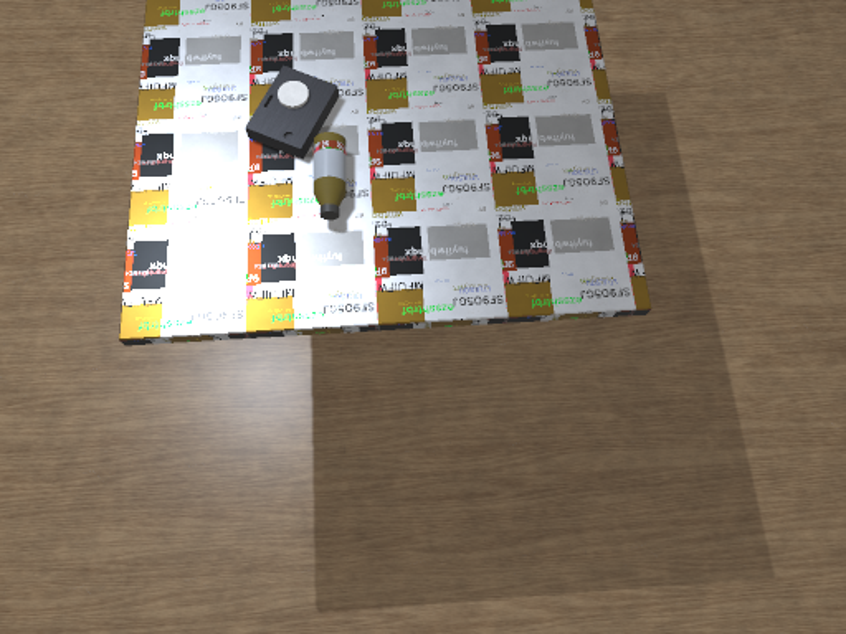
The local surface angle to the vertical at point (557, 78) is 90°.
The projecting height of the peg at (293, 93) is 0.6 cm.
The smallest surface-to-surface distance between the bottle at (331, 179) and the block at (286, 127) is 1.1 cm.
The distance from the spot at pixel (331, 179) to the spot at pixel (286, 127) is 13.6 cm.
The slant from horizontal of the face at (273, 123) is 0°.
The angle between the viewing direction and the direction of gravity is 20°.
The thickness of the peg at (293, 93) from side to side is 5.1 cm.
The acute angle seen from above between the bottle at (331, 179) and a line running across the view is 88°.
